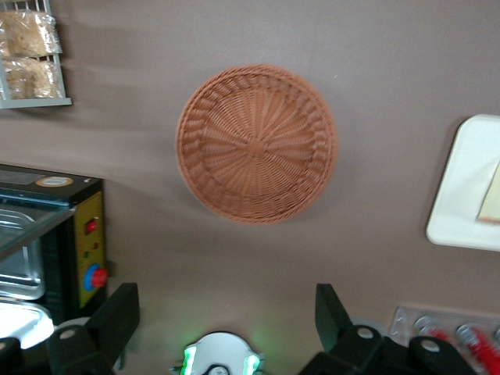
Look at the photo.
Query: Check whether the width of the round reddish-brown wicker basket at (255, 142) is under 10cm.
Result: No.
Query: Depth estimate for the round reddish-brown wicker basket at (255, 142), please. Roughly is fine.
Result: About 59cm.
